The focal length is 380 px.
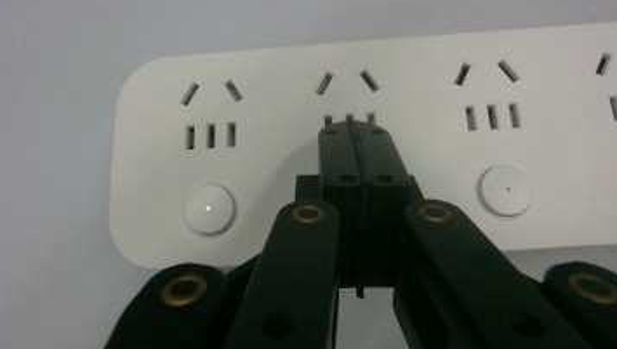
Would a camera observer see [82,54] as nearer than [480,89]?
No

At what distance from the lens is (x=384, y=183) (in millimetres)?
78

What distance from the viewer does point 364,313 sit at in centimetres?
12.8

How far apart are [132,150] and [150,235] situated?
0.027 meters

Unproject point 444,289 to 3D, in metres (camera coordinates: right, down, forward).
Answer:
(0.021, 0.018, 0.057)

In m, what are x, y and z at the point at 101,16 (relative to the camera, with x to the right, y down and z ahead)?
(-0.090, -0.069, 0.167)

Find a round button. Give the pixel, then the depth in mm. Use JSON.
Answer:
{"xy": [211, 207], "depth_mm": 110}

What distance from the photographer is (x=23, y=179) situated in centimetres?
15.2

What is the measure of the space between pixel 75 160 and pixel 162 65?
61mm

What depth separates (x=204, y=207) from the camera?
11.0cm

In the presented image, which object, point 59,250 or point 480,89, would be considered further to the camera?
point 59,250

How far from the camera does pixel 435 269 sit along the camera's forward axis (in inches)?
2.36

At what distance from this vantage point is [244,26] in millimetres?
159

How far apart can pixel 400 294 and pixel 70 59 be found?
0.165 m

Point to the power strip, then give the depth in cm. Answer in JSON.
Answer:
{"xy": [409, 139], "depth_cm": 11.0}

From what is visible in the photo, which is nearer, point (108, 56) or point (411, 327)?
point (411, 327)

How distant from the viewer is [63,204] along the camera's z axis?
148 millimetres

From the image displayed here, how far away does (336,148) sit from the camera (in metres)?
0.090
